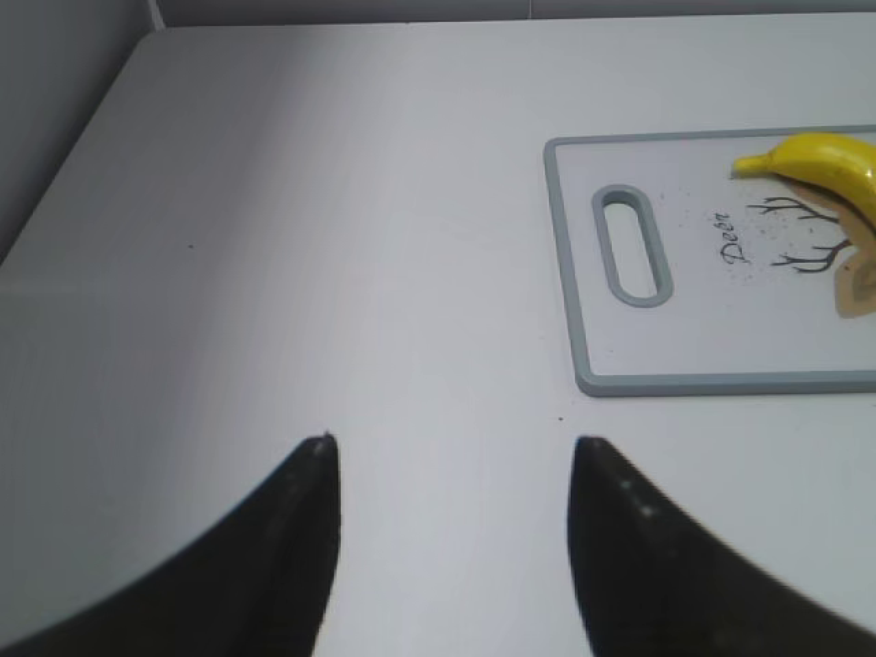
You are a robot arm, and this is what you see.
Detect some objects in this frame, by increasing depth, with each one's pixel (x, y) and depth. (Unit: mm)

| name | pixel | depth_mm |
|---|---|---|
| white cutting board | [726, 318] | 409 |
| yellow banana | [842, 164] | 447 |

